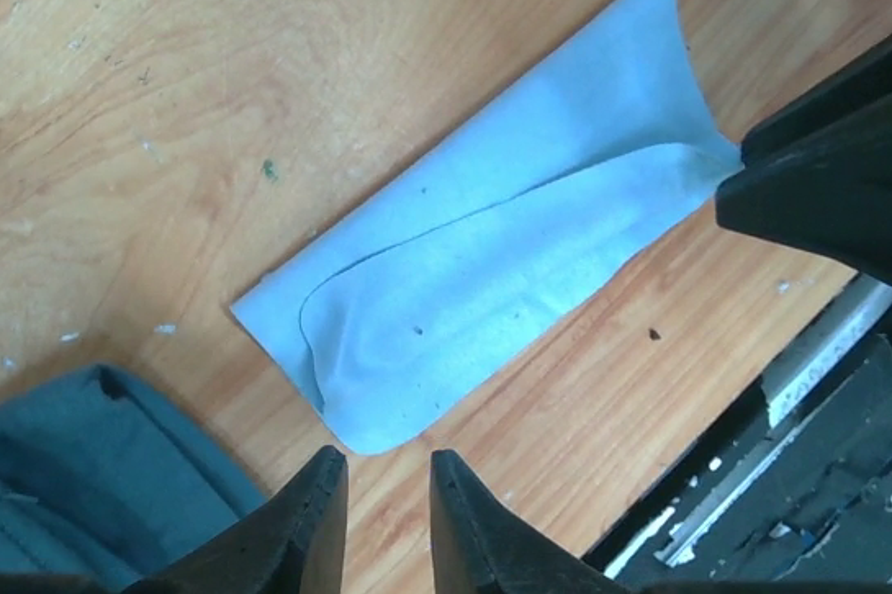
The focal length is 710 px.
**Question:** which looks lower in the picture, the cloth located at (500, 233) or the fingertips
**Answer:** the fingertips

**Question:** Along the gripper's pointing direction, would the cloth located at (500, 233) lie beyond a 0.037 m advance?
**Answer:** yes

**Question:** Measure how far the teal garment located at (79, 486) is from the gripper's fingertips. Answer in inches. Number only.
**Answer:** 2.9

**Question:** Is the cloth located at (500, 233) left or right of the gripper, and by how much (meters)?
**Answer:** right by 0.028

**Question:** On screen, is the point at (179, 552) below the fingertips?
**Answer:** yes

